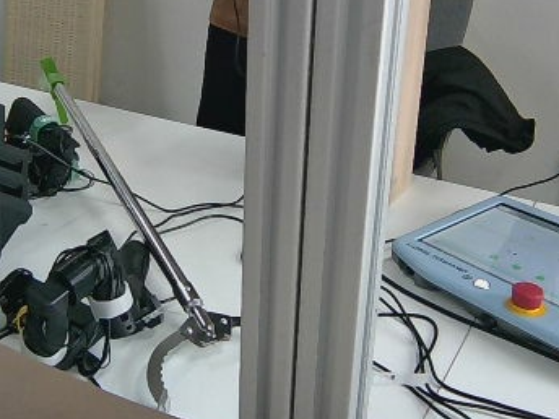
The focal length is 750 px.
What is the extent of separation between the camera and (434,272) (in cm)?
80.4

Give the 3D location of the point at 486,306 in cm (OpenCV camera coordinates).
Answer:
(19.9, 9.2, 74.9)

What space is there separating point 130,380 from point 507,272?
405mm

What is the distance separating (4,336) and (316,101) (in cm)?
51.4

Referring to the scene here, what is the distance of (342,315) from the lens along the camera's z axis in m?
0.35

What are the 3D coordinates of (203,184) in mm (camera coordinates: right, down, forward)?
(-106, -35, 1046)

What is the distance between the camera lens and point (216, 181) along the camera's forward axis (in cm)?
105.4

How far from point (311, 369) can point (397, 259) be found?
50.6 cm

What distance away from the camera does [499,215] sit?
36.75 inches

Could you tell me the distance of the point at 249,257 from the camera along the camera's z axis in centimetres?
36.5

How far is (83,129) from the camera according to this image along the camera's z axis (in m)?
1.01

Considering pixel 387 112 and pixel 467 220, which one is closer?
pixel 387 112

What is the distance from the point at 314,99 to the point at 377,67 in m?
0.03

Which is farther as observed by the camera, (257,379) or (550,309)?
(550,309)

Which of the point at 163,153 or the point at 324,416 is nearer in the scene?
the point at 324,416

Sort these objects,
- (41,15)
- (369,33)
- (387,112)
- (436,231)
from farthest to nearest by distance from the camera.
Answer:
1. (41,15)
2. (436,231)
3. (387,112)
4. (369,33)

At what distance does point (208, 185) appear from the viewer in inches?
40.99

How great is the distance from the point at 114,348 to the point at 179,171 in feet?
1.39

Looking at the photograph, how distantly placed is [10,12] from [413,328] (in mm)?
2234

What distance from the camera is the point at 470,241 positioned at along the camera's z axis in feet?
2.84

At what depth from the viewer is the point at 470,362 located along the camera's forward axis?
0.72 meters

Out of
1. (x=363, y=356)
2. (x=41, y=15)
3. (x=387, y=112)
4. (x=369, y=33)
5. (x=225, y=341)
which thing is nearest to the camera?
(x=369, y=33)

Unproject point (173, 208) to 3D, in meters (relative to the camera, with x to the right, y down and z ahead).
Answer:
(-0.138, -0.001, 0.973)
